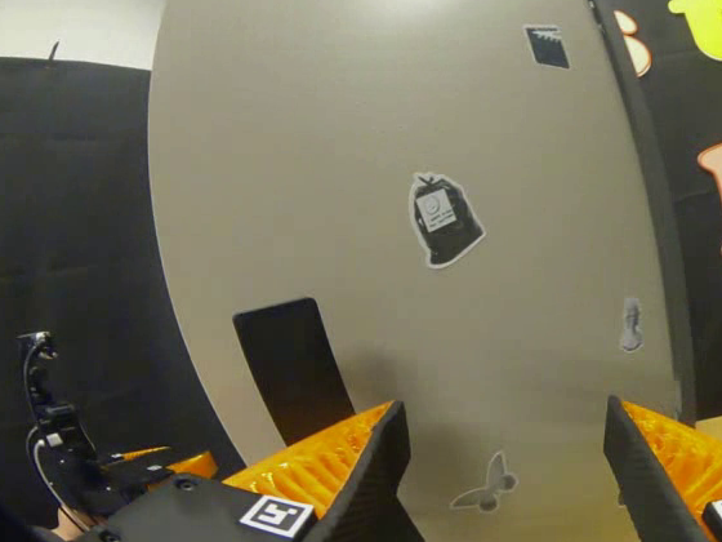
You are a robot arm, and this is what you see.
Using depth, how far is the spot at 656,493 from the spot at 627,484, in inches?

About 1.1 in, straight-line.

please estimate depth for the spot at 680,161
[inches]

26.2 in.

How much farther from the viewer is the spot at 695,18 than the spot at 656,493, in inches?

Close to 20.0 in.

